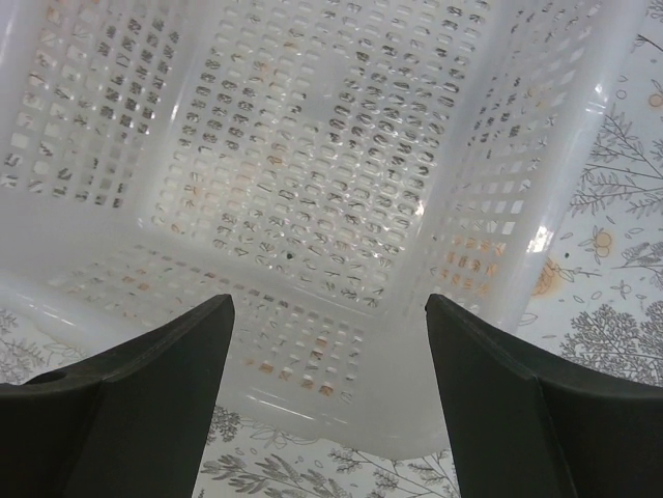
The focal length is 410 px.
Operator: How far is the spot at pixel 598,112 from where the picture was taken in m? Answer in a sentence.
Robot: It's 0.168m away.
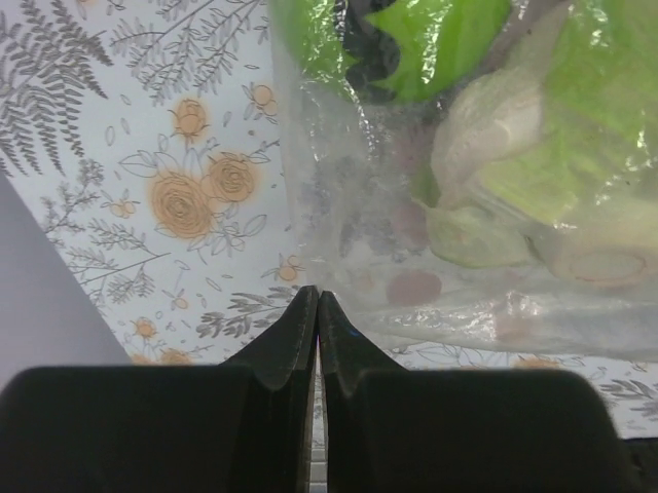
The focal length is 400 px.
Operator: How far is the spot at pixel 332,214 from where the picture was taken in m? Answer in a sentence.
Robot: It's 0.227m away.
